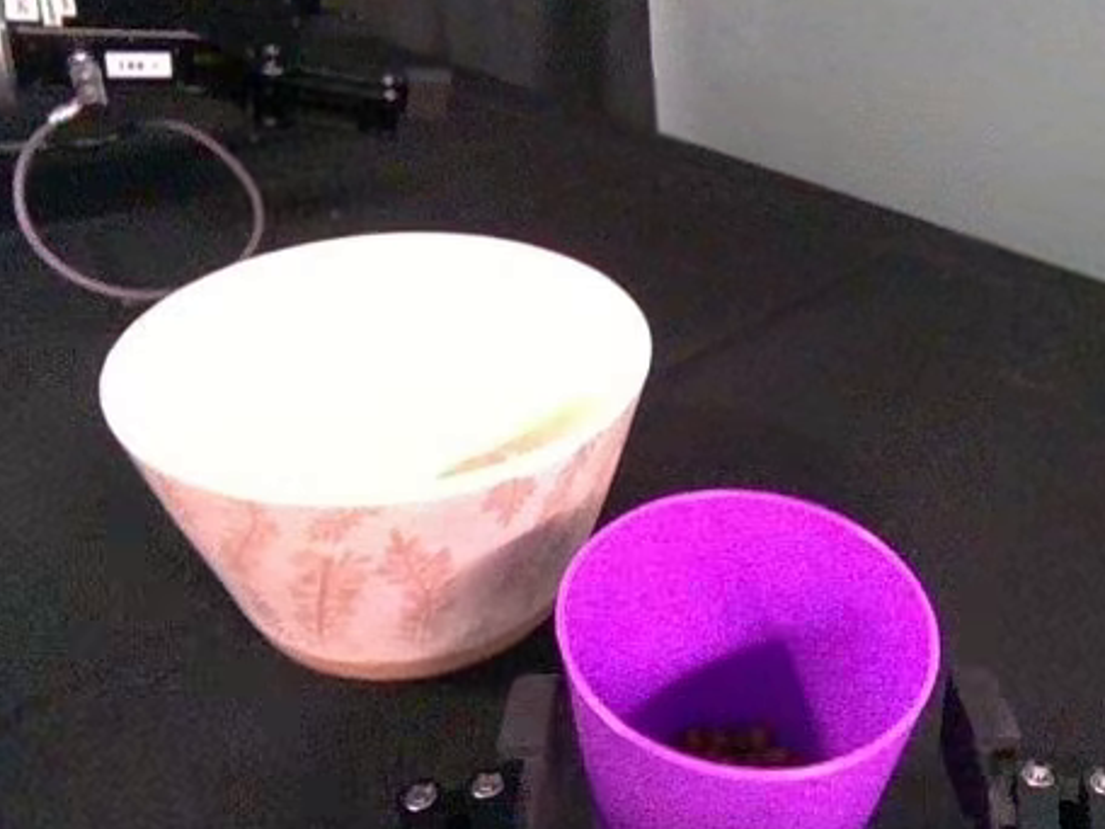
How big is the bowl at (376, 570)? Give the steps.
Actual size ~ 12.8 cm
Edge pixels: (206, 562), (612, 281)
Size in the image = sqrt((612 - 206)**2 + (562 - 281)**2) = 494 px
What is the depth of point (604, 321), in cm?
27.7
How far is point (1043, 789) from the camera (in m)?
0.132
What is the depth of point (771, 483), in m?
0.327
